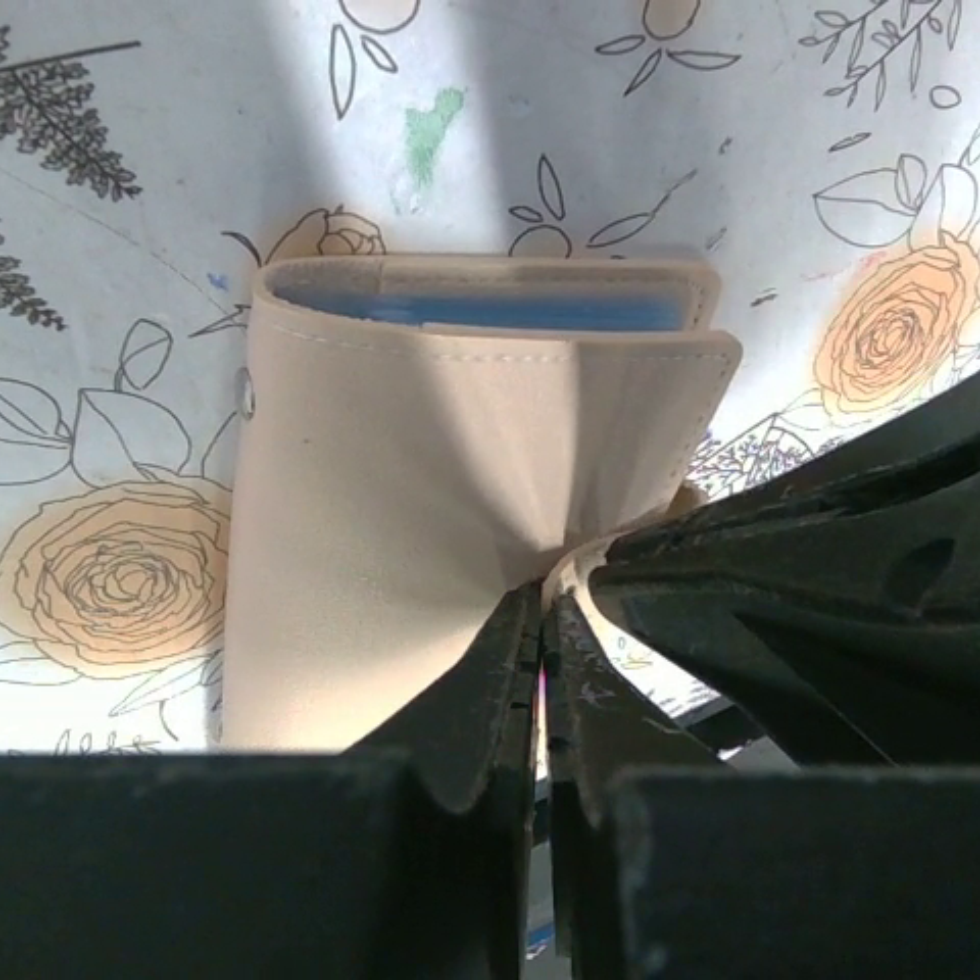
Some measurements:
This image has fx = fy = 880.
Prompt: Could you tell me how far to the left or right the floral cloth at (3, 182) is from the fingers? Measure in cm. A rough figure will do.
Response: 6 cm to the left, more or less.

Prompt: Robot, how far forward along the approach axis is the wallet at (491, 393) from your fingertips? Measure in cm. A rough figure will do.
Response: Close to 1 cm.

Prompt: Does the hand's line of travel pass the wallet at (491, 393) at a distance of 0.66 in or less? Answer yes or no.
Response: No

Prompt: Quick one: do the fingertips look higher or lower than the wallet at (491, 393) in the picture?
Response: In the picture, the fingertips appear lower than the wallet at (491, 393).

